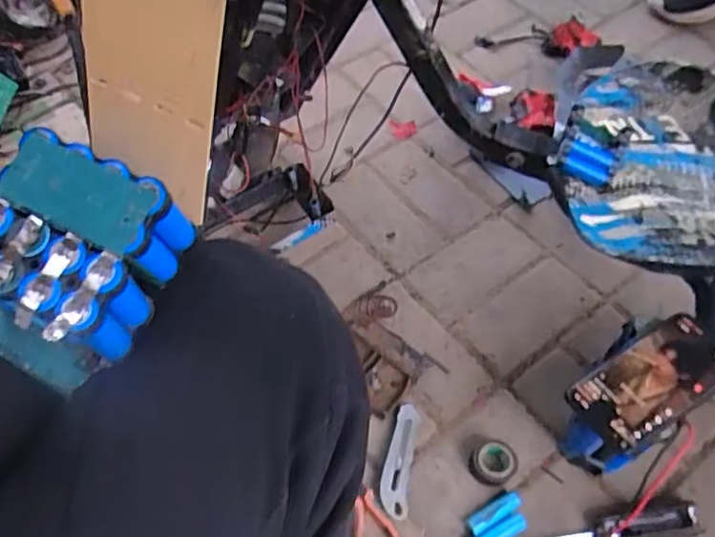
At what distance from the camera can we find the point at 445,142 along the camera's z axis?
98.1 cm

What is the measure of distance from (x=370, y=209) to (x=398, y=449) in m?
0.353

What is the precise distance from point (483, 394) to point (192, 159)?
55.1 centimetres

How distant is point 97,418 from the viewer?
1.008 feet

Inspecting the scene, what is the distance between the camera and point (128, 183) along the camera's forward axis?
0.267 meters

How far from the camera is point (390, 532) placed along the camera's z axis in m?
0.646

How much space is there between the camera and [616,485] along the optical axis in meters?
0.698

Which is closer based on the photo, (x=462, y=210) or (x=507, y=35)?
(x=462, y=210)

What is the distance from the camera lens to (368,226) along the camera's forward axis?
34.67 inches

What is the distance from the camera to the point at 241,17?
72.3 cm

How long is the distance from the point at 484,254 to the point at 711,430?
0.344m

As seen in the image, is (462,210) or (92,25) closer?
(92,25)

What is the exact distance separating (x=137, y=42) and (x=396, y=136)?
0.757 meters

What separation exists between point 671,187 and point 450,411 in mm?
368

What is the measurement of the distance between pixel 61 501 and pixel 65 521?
0.010 metres

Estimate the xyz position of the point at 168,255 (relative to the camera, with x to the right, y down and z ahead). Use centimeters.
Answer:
(-9.8, -0.6, 30.8)

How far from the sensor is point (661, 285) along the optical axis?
84.0 cm

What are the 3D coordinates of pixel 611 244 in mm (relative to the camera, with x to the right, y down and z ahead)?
(269, -24, 681)

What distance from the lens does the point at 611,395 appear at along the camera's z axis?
60.8cm

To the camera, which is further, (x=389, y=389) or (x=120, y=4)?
(x=389, y=389)

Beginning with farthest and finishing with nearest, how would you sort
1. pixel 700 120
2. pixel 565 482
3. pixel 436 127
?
pixel 436 127, pixel 700 120, pixel 565 482

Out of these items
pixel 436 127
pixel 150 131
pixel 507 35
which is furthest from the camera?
pixel 507 35

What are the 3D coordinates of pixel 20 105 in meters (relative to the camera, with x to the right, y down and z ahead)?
(-0.545, -0.263, 0.960)
